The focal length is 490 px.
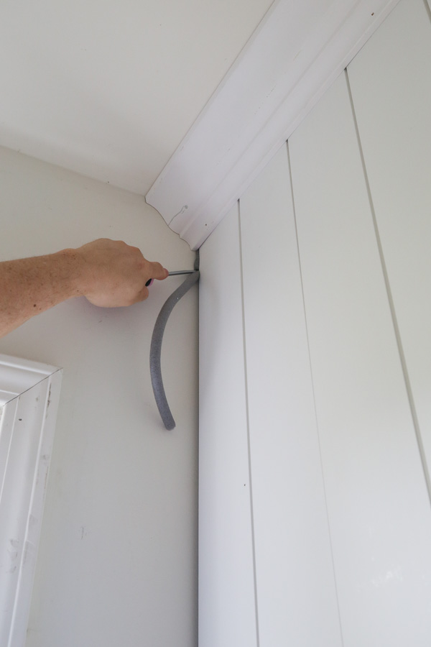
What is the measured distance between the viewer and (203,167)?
3.33 feet

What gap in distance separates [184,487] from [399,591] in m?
0.46

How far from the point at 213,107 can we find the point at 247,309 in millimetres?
396

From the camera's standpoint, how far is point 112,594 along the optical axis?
2.47 feet

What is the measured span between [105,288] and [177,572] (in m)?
0.50

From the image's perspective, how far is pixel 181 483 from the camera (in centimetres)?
89

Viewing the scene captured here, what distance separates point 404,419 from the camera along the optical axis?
53 cm

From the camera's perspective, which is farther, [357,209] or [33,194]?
[33,194]

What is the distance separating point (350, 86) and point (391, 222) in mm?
284

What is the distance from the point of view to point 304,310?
72 cm

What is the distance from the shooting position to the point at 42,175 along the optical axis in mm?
1028

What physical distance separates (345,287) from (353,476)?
241 millimetres

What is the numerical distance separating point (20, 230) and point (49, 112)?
0.25 m

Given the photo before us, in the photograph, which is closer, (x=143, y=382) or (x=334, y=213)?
(x=334, y=213)

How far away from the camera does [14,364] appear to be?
2.61 feet

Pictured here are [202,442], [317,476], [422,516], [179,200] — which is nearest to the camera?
[422,516]

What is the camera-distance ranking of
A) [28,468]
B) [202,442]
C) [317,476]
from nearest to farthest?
[317,476], [28,468], [202,442]

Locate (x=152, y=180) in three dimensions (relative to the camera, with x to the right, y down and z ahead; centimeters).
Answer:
(-14, -33, 111)

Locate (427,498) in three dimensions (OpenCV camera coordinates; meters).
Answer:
(0.21, 0.17, 0.49)

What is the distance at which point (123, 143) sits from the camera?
3.40 ft

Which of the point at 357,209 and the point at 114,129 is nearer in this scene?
the point at 357,209

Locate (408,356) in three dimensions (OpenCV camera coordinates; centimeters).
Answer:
(21, 4, 54)

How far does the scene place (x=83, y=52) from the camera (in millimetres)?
875
